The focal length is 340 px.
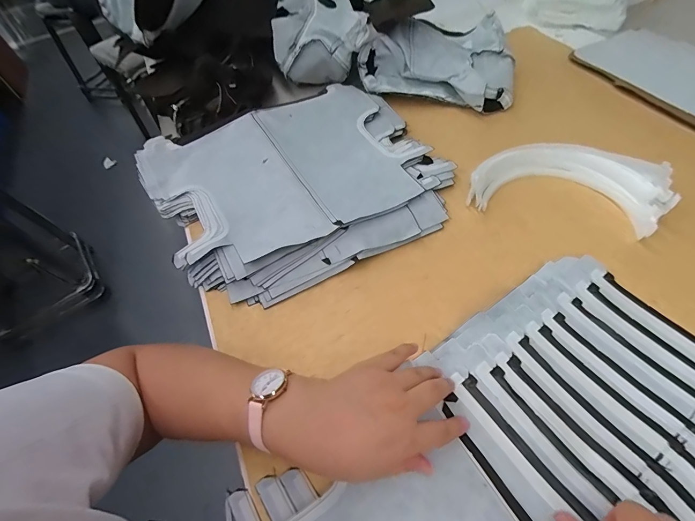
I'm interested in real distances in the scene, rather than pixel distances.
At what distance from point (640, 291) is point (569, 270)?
0.074 meters

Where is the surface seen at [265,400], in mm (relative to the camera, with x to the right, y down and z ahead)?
(-61, 104, 252)

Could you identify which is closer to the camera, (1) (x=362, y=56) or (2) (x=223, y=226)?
(2) (x=223, y=226)

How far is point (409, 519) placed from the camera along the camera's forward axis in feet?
0.890

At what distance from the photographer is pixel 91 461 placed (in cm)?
23.0

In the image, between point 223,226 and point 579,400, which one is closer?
point 579,400

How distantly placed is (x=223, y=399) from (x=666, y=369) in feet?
1.348

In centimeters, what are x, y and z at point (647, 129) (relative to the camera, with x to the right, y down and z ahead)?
(45.2, -19.7, 51.4)

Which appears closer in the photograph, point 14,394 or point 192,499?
point 14,394

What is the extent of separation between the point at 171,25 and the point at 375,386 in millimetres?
719

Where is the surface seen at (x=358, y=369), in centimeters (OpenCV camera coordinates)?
(0.9, 8.9, 28.0)

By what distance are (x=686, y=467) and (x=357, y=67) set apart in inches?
25.52

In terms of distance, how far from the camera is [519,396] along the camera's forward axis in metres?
0.319

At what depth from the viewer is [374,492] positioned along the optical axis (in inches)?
11.13

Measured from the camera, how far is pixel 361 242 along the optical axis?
1.379 ft

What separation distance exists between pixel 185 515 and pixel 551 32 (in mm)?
1065

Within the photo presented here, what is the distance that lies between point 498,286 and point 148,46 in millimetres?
729

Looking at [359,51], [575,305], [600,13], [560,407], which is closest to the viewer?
[560,407]

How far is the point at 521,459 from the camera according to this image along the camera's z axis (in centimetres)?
28.6

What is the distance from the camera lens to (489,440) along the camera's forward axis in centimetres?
29.8

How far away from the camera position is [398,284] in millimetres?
410

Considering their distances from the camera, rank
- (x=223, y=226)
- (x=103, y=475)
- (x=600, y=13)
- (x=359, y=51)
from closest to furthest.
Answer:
1. (x=103, y=475)
2. (x=223, y=226)
3. (x=359, y=51)
4. (x=600, y=13)

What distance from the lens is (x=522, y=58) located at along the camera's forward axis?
2.127ft
